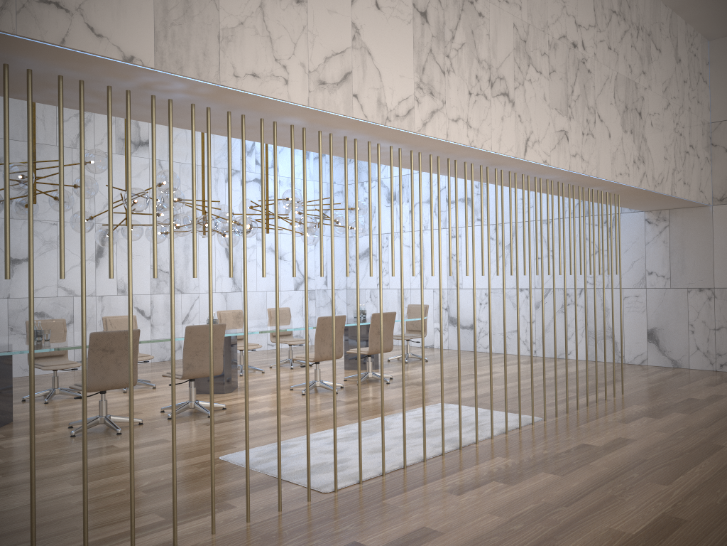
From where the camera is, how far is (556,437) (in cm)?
568

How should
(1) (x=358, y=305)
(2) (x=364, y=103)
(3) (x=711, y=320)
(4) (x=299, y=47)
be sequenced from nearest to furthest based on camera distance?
(4) (x=299, y=47) < (2) (x=364, y=103) < (1) (x=358, y=305) < (3) (x=711, y=320)

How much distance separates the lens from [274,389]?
842 centimetres

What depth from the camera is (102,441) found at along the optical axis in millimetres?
5770

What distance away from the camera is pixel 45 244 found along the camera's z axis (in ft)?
33.7

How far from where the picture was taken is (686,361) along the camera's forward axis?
32.1ft

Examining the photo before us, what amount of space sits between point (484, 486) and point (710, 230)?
7.14 metres

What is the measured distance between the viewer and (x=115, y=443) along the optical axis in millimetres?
5710

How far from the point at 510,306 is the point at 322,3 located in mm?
8919

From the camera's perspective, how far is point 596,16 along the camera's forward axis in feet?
22.2

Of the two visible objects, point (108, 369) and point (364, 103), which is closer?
point (364, 103)

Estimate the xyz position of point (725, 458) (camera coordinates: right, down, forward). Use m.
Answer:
(2.84, 1.46, 4.94)

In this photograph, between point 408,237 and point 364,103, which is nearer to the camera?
point 364,103

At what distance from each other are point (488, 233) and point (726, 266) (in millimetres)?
5679

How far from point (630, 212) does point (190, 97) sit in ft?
28.4

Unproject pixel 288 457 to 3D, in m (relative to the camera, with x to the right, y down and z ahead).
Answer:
(-0.61, 1.49, 5.09)

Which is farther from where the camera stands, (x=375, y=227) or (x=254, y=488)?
(x=375, y=227)

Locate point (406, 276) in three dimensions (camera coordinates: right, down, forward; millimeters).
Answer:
(942, 70, 13804)

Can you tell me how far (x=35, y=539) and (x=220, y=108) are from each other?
8.22 ft

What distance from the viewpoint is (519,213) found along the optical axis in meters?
11.8

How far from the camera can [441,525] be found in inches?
145

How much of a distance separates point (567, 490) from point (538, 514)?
0.52 meters

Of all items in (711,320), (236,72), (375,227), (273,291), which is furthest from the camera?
(375,227)
